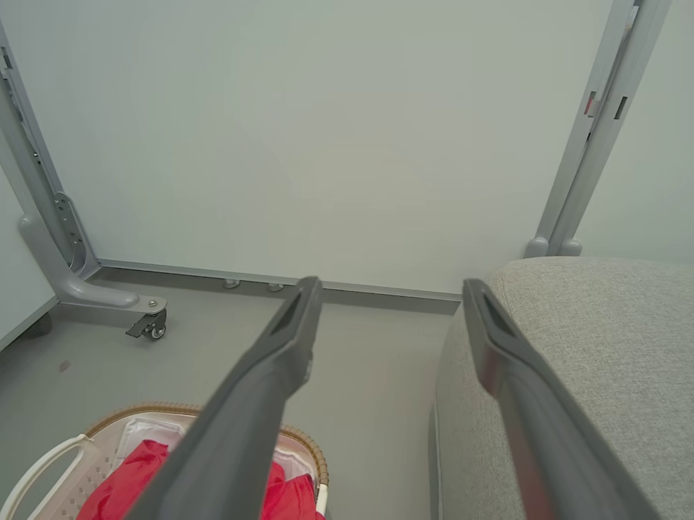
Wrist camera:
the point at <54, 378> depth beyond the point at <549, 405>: 610 mm
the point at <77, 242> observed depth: 810 mm
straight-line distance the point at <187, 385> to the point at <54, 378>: 248 mm
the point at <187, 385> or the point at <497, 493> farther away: The point at <187, 385>
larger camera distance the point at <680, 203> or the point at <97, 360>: The point at <97, 360>
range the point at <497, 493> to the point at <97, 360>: 746 mm
